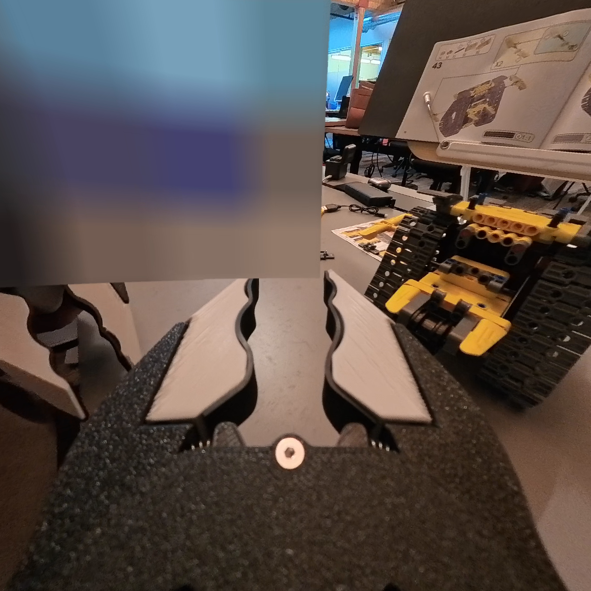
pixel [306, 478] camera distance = 4.9 centimetres
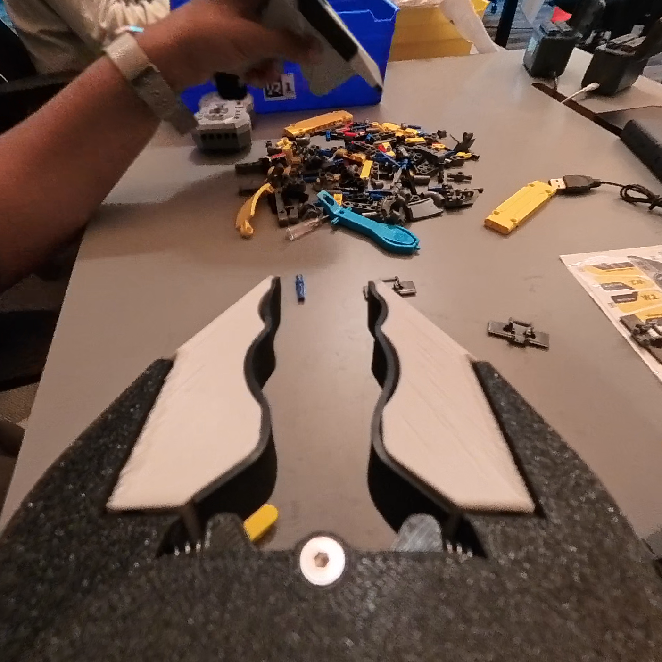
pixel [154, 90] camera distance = 29.7 centimetres
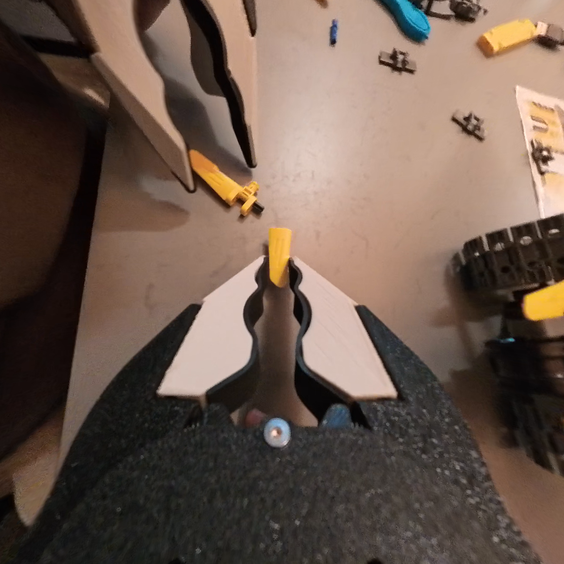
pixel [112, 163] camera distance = 15.3 centimetres
